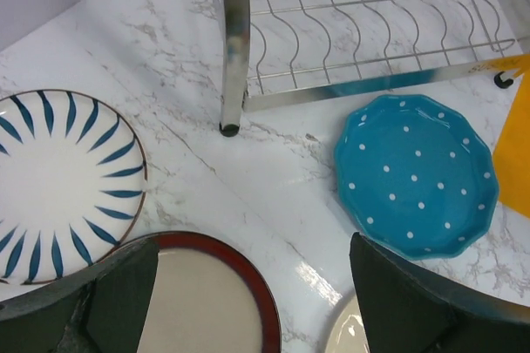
Teleop check — nudging the hand 8 cm forward, would it still be short of the white striped plate at (60, 166)?
Yes.

Would the gripper still be short of the maroon-rimmed beige plate at (209, 352) after advancing 3 cm in the direction it points?
No.

lateral offset of the maroon-rimmed beige plate at (209, 352) from the gripper fingers?
4.4 cm to the left.

